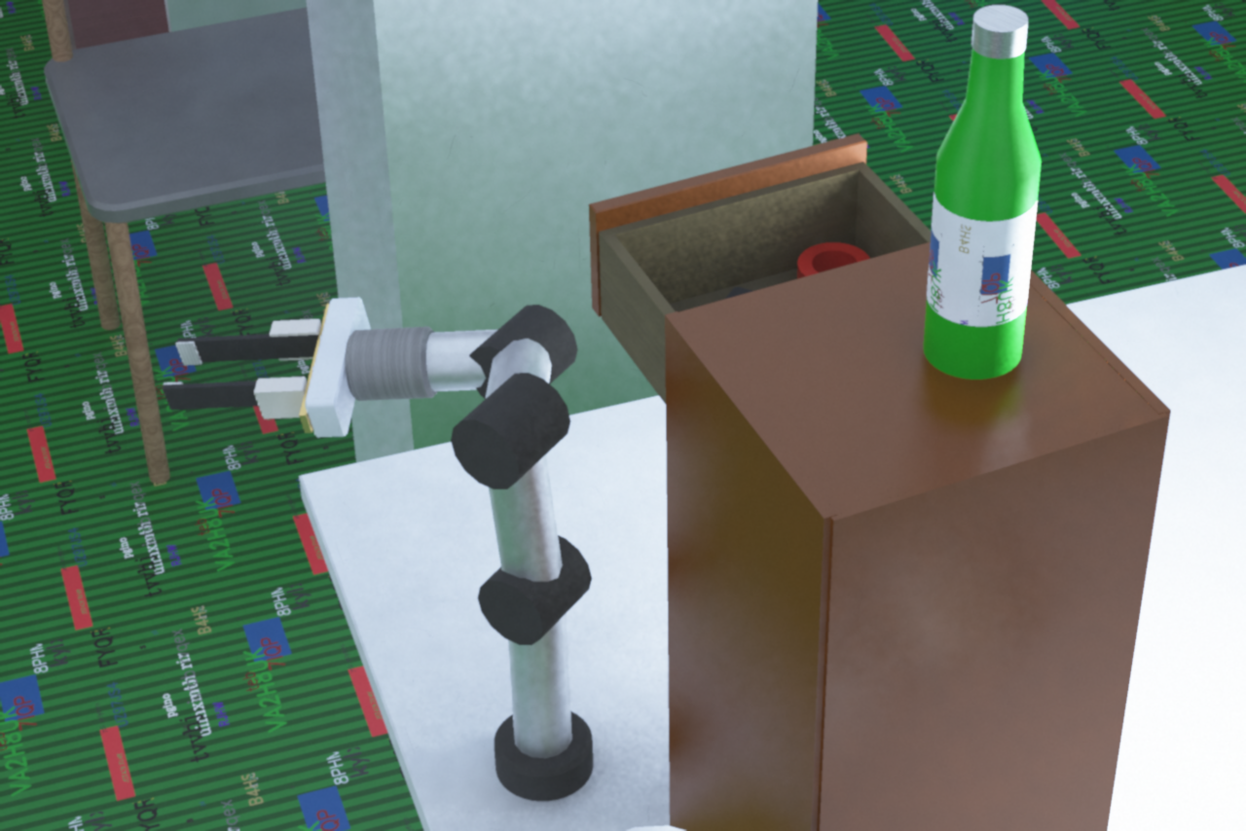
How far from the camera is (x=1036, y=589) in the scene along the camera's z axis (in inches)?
60.28

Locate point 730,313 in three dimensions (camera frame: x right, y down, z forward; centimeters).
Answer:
(6.7, -6.4, 157.6)

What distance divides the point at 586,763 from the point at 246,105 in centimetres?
165.2

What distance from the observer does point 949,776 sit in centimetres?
160.5

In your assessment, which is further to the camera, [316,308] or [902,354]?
[316,308]

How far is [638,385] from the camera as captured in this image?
2.96 metres

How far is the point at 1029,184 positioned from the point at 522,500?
19.32 inches

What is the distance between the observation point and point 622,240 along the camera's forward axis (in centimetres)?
170.0

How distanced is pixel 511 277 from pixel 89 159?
0.76 m

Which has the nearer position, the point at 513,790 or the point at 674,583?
the point at 674,583

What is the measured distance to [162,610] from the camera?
10.719 ft

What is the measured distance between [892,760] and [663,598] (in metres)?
0.57

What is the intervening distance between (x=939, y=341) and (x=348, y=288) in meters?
1.70

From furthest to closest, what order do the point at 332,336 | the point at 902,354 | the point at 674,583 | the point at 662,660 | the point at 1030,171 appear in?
the point at 662,660, the point at 332,336, the point at 674,583, the point at 902,354, the point at 1030,171

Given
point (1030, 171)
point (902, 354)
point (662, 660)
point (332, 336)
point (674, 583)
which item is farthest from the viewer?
point (662, 660)

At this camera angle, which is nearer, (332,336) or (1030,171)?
(1030,171)

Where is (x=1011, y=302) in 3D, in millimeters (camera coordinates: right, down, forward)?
(231, -67, 1489)

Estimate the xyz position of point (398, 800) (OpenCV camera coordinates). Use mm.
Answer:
(-268, 460, 2999)

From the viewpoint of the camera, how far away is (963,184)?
1.44 meters

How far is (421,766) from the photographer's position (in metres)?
1.97

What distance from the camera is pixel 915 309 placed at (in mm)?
1576

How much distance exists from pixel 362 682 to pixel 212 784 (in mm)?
239

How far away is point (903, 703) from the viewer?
60.69 inches
